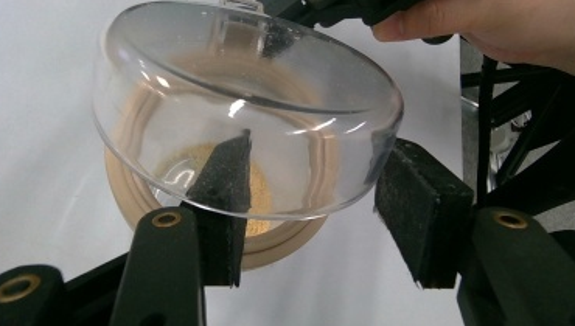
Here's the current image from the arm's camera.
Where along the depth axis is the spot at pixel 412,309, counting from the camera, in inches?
8.8
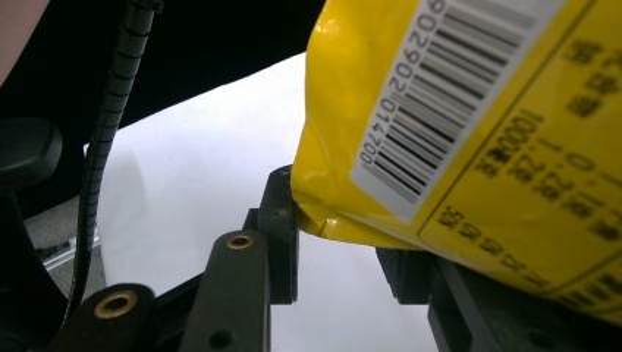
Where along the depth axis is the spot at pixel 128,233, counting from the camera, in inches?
10.9
